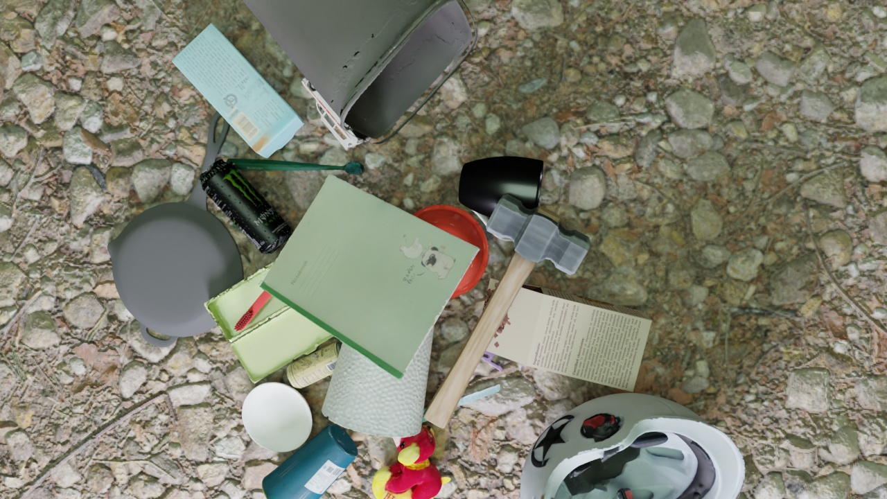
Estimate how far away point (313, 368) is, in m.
0.868
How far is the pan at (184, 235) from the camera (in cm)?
89.6
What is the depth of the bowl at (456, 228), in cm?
85.3
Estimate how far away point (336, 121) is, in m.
0.838
